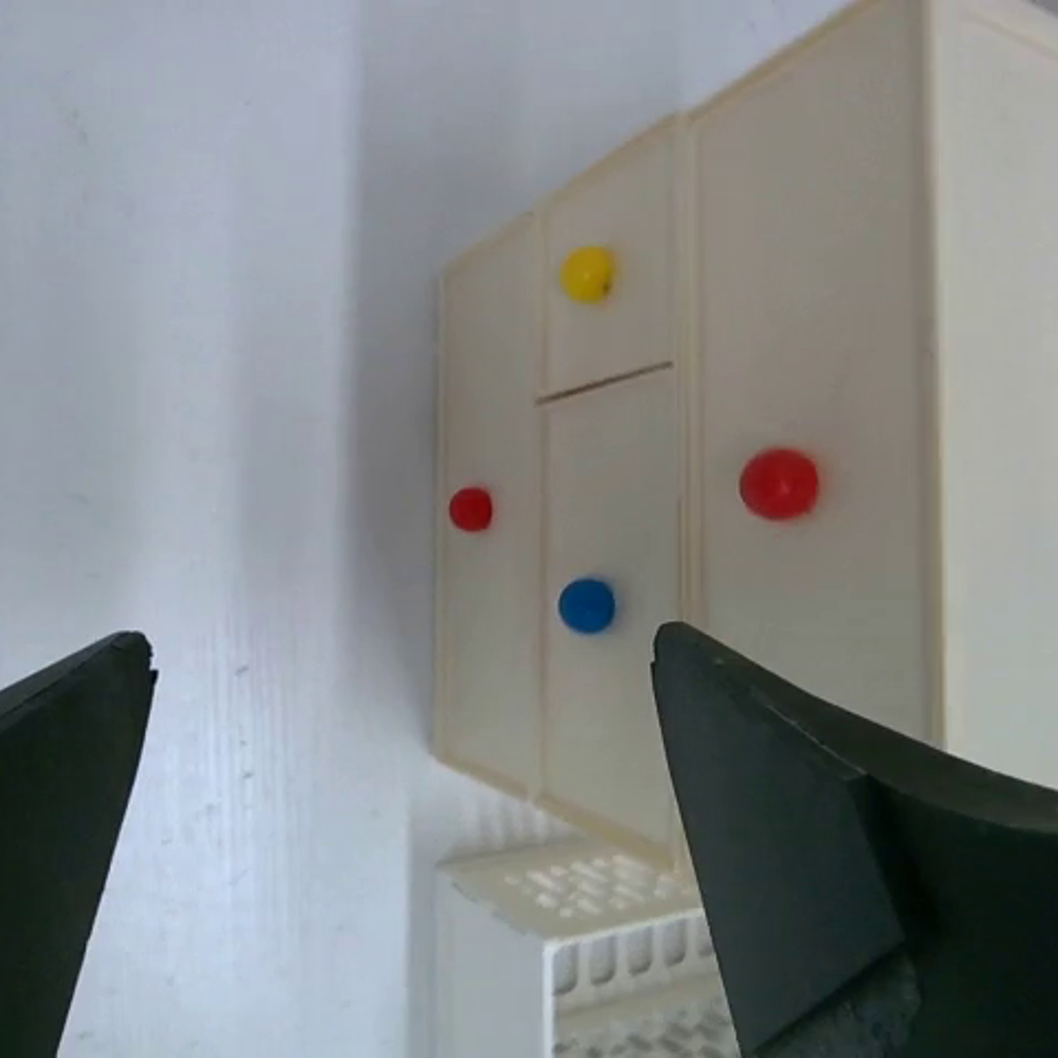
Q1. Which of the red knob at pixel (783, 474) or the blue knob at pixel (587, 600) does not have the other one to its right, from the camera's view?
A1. The red knob

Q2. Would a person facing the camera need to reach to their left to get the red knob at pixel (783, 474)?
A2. Yes

